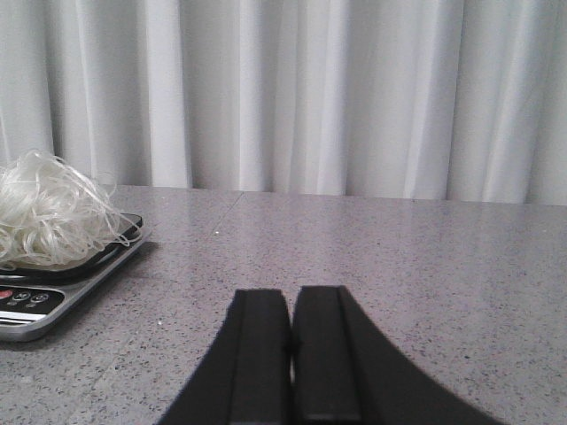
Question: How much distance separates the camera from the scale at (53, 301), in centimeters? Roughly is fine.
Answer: approximately 32cm

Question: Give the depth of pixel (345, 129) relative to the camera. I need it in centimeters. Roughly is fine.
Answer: approximately 70cm

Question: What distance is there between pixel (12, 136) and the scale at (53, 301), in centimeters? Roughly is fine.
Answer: approximately 54cm

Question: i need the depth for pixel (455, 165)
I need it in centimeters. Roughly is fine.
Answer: approximately 71cm

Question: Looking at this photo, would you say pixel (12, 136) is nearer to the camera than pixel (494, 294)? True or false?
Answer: false

